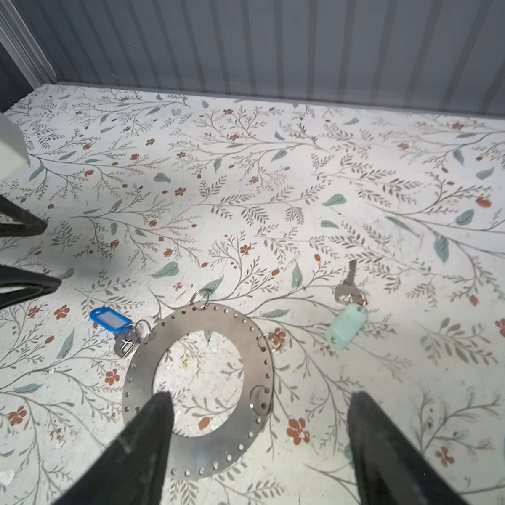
- the blue-tagged key near (x=110, y=319) offset from gripper (L/R): Left 0.157 metres
- distance from fingertips to the mint-tagged key near (x=346, y=325): 0.199 metres
- fingers to the blue-tagged key near (x=110, y=319) forward along the gripper's pointing direction: 0.176 metres
